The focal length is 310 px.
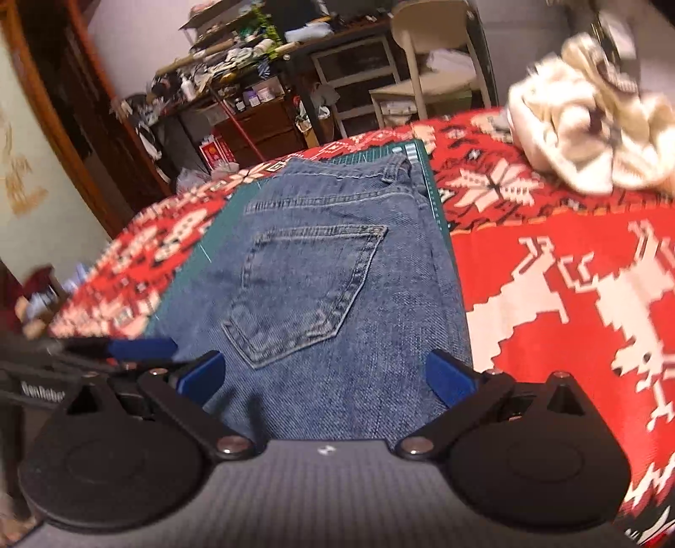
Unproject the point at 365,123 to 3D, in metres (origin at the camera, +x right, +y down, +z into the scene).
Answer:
(0.247, -0.952, 1.769)

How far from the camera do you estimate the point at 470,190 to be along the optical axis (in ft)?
0.880

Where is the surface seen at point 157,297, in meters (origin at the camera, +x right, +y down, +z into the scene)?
(-0.197, 0.024, 0.332)

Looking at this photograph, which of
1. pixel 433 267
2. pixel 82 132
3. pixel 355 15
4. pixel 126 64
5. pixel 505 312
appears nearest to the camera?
pixel 505 312

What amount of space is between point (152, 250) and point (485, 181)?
475 mm

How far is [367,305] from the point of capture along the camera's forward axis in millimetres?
190

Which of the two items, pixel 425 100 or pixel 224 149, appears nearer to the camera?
pixel 425 100

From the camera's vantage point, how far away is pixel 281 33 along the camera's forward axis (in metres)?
1.254

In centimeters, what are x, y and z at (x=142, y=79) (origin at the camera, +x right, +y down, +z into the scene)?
(-141.4, -153.3, 176.4)

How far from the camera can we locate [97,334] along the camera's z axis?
329 mm

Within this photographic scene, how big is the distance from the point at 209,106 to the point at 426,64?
4.191 ft

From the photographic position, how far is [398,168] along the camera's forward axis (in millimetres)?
275

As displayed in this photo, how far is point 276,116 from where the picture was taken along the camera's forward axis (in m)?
1.620

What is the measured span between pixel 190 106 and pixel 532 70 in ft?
6.613

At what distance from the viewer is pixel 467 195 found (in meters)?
0.264

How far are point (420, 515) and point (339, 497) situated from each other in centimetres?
1.4

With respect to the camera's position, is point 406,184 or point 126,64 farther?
point 126,64

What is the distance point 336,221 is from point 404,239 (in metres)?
0.069

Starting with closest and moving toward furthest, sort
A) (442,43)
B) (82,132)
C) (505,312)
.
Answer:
(505,312) → (442,43) → (82,132)

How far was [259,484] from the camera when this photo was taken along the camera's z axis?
0.044 meters

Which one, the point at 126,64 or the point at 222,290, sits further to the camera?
the point at 126,64

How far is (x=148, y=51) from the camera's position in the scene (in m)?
1.600

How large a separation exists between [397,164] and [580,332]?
0.218 metres
